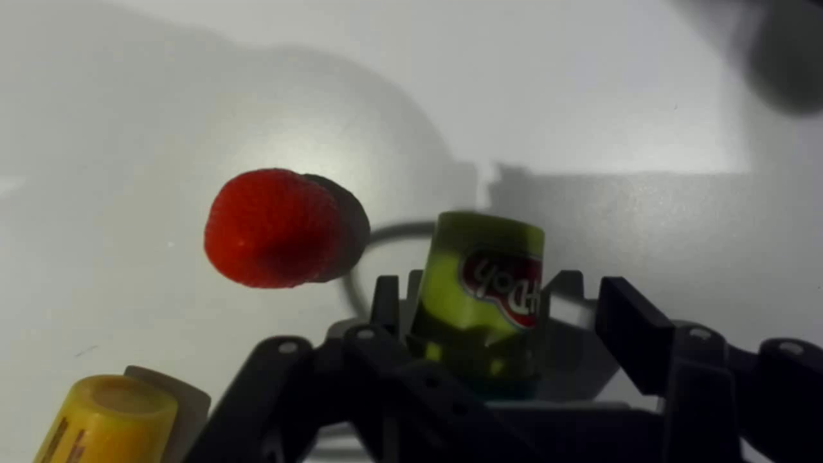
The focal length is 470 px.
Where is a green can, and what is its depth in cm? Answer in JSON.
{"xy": [478, 304], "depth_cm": 14.5}
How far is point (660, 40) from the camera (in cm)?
17.6
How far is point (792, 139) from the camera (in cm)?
17.6
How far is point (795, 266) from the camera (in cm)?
17.9
